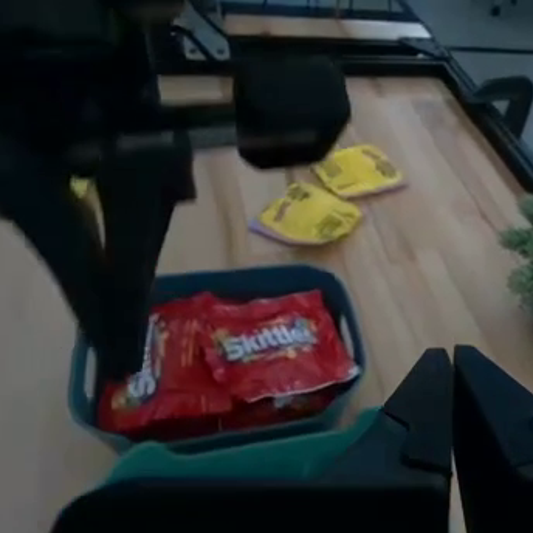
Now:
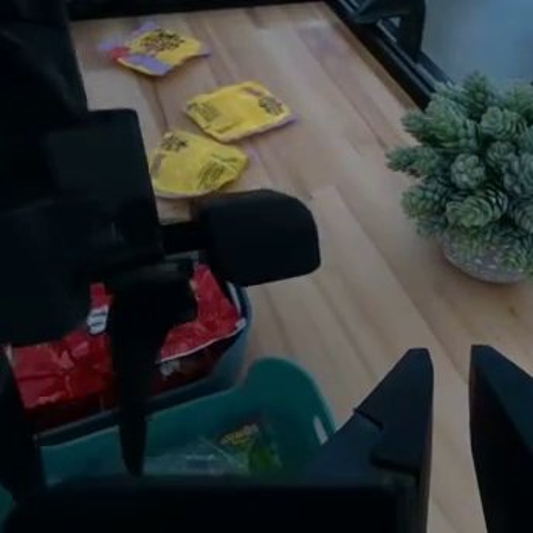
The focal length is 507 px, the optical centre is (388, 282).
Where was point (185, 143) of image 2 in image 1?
[308, 194]
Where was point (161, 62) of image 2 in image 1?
hidden
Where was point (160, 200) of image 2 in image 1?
[279, 244]
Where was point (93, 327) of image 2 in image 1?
[230, 355]
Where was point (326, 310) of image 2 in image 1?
hidden
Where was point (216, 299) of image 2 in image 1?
[332, 342]
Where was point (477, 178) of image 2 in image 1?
out of view
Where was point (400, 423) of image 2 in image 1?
on the gripper
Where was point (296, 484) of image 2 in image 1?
on the gripper
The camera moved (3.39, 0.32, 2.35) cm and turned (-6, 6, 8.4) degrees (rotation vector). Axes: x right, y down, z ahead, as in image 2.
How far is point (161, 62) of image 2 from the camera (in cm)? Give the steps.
Match in image 1: hidden, so can't triangulate
Depth by eye ~ 49.3 cm
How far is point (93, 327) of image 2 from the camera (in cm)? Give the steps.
Match in image 1: (230, 355)
Lens distortion: small
Corrected for the turn = (230, 355) rotated by (6, -6, -8.4) degrees = (181, 330)
Disparity in x = 181 - 93 = 88 px
Pixels from centre = 181 - 388 = -207 px
Depth = (focal length * move right - pixels from centre * move ahead) / disparity = (507 * 3.39 - (-207) * 2.35) / 88 = (1718.73 - (-486.45)) / 88 = 2205.18 / 88 = 25.1 cm
